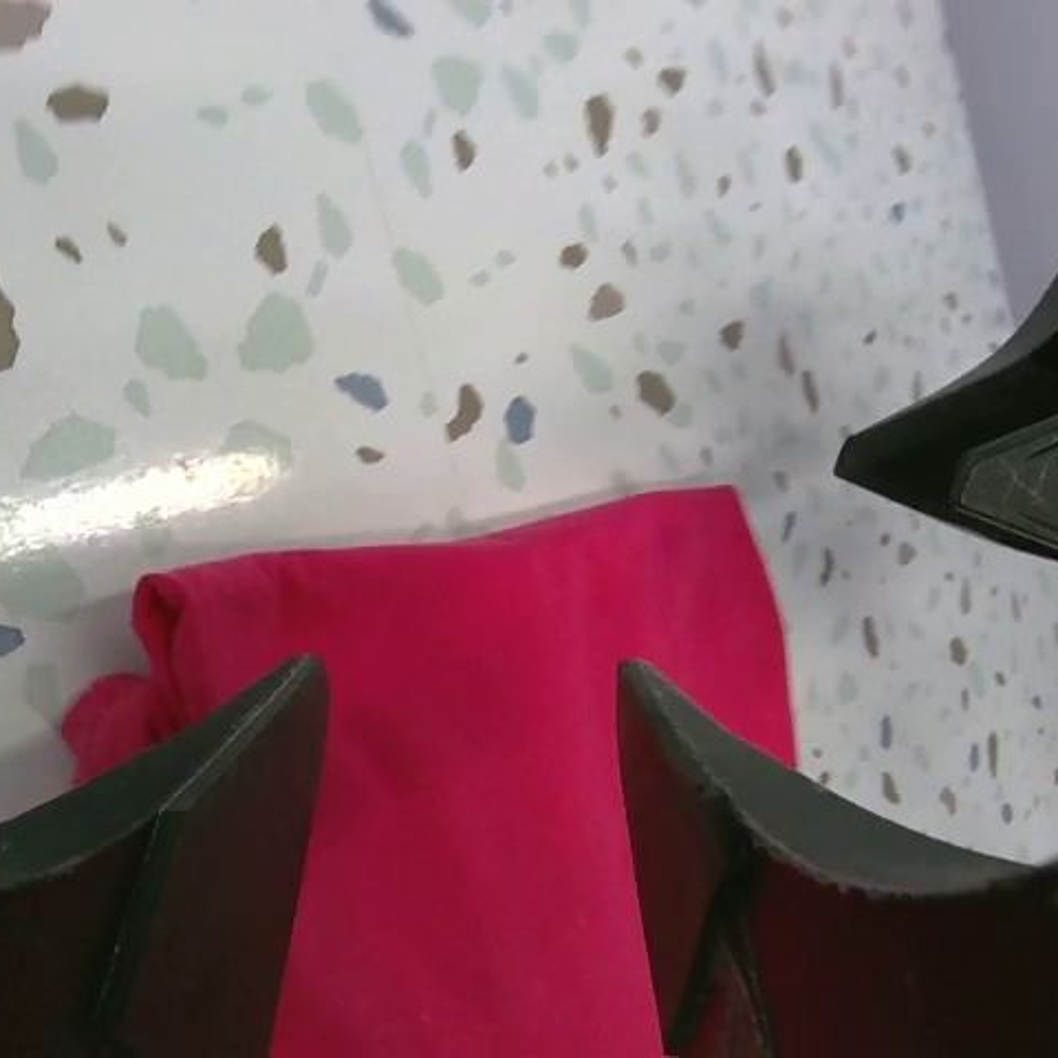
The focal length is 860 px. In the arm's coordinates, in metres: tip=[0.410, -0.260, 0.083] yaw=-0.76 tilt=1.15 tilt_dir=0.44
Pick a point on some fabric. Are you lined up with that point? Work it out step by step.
Fabric: at (470, 909)
Spot straight below the gripper: (274, 680)
Error right in the picture ≈ 0.038 m
Error up in the picture ≈ -0.053 m
Picture right, in the arm's axes = (cos(yaw), sin(yaw)) = (cos(-0.76), sin(-0.76)) = (0.725, -0.689)
Picture up, in the arm's axes = (-sin(yaw), cos(yaw)) = (0.689, 0.725)
Move = error right · picture right + error up · picture up = 0.038 · (0.725, -0.689) + (-0.053) · (0.689, 0.725) = (-0.009, -0.065) m
Goal = tip + move = (0.410, -0.260) + (-0.009, -0.065) = (0.401, -0.325) m
Distance to move = √((-0.009)² + (-0.065)²) = 0.066 m
Lined up (within 0.02 m)? 0.066 ≥ 0.02, so no
